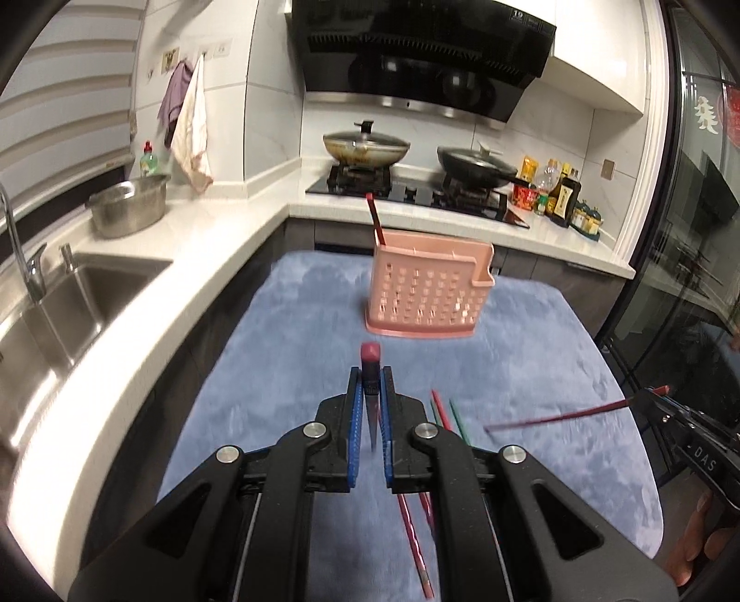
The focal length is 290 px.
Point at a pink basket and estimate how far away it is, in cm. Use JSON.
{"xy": [430, 292], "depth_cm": 39.7}
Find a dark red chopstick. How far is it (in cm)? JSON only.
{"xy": [371, 366], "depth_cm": 11.8}
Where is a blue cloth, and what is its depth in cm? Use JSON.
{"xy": [301, 324], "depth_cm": 43.8}
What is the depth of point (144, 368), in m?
0.254
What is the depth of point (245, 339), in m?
0.397
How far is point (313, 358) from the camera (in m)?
0.388
